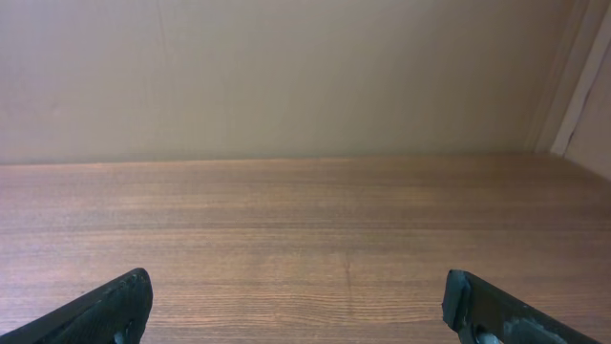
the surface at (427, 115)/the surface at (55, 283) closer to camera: the surface at (55, 283)
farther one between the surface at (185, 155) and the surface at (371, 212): the surface at (185, 155)
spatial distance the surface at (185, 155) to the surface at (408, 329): 52.7 centimeters
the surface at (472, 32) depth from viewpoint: 55.6 centimeters
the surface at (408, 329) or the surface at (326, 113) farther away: the surface at (326, 113)
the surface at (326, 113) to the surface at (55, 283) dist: 48.4 centimeters
